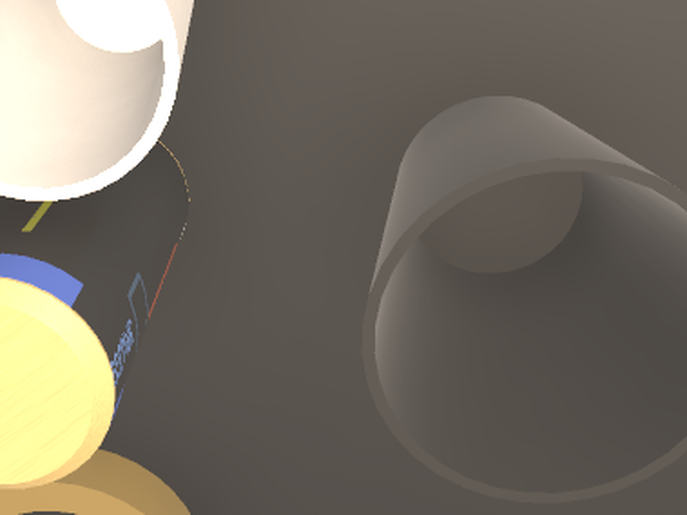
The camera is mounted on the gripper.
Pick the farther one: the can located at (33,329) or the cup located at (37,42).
The cup.

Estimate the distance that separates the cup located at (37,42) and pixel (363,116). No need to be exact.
~10 centimeters.

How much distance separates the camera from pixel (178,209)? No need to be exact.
~33 centimeters.

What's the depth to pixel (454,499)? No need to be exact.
~40 centimeters.

